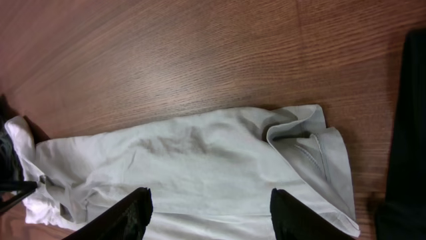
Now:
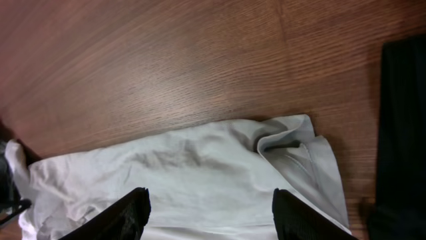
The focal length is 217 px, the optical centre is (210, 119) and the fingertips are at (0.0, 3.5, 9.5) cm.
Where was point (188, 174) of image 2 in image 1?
[193, 161]
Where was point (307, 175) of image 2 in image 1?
[316, 166]
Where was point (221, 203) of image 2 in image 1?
[226, 191]
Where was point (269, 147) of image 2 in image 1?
[277, 136]
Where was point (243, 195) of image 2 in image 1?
[249, 185]
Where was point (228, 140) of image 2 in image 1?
[236, 128]
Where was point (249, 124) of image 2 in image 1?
[258, 112]
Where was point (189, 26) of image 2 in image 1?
[199, 9]
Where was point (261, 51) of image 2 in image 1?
[274, 37]
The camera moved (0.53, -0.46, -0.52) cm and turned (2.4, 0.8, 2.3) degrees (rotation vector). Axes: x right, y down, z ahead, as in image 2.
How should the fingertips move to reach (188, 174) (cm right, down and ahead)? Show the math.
Match in image 1: (193, 161)
Lens distortion: small
Without the rotation = (193, 161) rotated by (-2.4, -0.8, -2.3) degrees = (192, 171)
Disparity in x = 192 − 188 = 4 px, too small to triangulate
Depth ≈ 27.0 cm
Right of the camera ≈ -2.9 cm
Down from the camera ≈ 6.9 cm
From the fingertips = (right, down, depth) − fingertips = (-2.9, 6.9, 27.0) − (0.0, 3.5, 9.5) = (-2.9, 3.4, 17.5) cm
If I closed now, would that point be between the fingertips? no
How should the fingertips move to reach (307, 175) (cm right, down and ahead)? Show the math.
Match in image 1: (316, 166)
Lens distortion: small
Without the rotation = (316, 166) rotated by (-2.4, -0.8, -2.3) degrees = (315, 171)
Disparity in x = 315 − 307 = 8 px, too small to triangulate
Depth ≈ 19.2 cm
Right of the camera = (x − centre x) × depth ÷ focal length = (307 − 210) × 19.2 ÷ 217 = 8.6 cm
Down from the camera = (y − centre y) × depth ÷ focal length = (175 − 119) × 19.2 ÷ 217 = 5.0 cm
From the fingertips = (right, down, depth) − fingertips = (8.6, 5.0, 19.2) − (0.0, 3.5, 9.5) = (8.6, 1.5, 9.7) cm
If I closed now, would that point be between the fingertips? no
